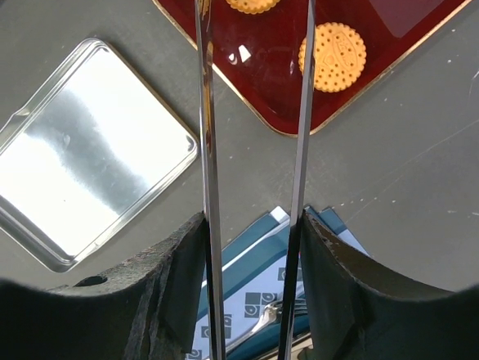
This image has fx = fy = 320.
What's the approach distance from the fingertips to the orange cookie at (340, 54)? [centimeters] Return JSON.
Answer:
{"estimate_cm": 13.1}
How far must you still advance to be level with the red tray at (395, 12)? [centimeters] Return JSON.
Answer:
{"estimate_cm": 15.4}
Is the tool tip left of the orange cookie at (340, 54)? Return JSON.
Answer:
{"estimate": true}
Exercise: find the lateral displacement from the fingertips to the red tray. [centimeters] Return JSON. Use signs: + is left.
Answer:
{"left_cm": -10.0}
